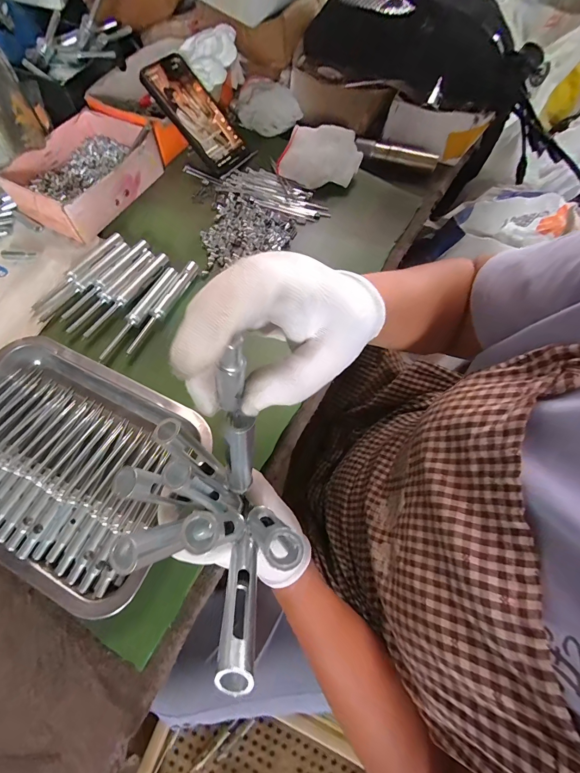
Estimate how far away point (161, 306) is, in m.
0.389
